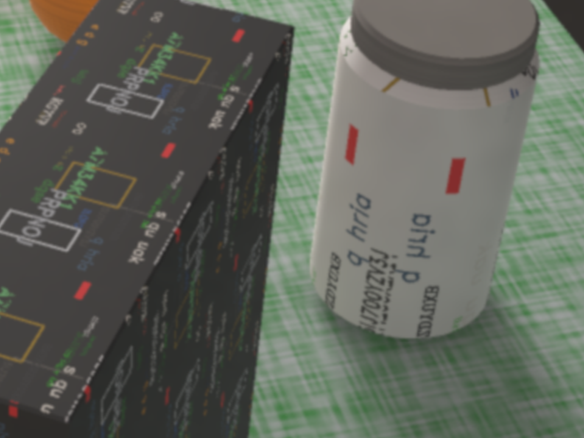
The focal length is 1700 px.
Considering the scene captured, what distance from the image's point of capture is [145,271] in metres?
0.412

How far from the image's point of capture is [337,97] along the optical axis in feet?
2.215

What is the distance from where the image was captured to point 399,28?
643 mm

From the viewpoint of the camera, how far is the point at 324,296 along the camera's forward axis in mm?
728

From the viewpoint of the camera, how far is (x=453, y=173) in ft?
2.171

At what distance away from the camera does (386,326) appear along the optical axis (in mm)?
715

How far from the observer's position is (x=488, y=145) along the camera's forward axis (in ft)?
2.160

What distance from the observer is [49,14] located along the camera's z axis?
830 millimetres

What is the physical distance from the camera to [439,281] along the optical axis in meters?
0.699
